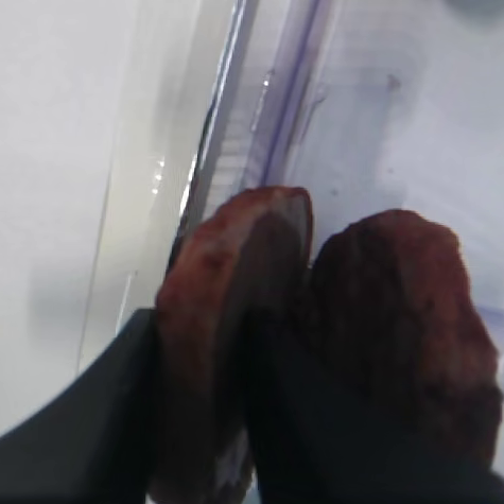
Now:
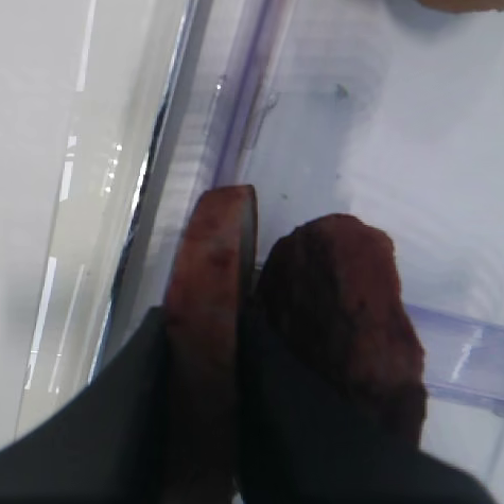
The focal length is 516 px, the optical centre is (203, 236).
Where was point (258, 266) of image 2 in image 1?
[310, 265]
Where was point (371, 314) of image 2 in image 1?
[440, 313]
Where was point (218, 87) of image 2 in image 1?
[265, 82]
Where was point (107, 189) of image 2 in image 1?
[154, 191]
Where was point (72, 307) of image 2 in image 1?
[121, 306]
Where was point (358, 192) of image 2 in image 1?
[411, 187]
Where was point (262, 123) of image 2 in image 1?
[311, 118]
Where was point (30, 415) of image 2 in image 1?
hidden
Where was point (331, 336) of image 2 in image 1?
[396, 336]
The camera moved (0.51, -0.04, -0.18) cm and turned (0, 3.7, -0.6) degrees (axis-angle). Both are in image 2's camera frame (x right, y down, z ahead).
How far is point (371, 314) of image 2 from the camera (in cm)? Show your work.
In image 1: (440, 313)
Lens distortion: small
With the camera's turn undone = (440, 313) rotated by (0, -3.7, 0.6) degrees = (400, 313)
Parallax in x = 400 - 371 = 29 px
Pixels from centre = 400 - 203 = 197 px
Depth = (focal length * move right - pixels from centre * move ahead) / parallax = (516 * 0.51 - 197 * (-0.18)) / 29 = (263.16 - (-35.46)) / 29 = 298.62 / 29 = 10.3 cm
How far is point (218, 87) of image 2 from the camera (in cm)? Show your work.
In image 1: (265, 82)
Lens distortion: small
With the camera's turn undone = (265, 82) rotated by (0, -3.7, 0.6) degrees = (233, 83)
Parallax in x = 233 - 218 = 15 px
Pixels from centre = 233 - 203 = 30 px
Depth = (focal length * move right - pixels from centre * move ahead) / parallax = (516 * 0.51 - 30 * (-0.18)) / 15 = (263.16 - (-5.4)) / 15 = 268.56 / 15 = 17.9 cm
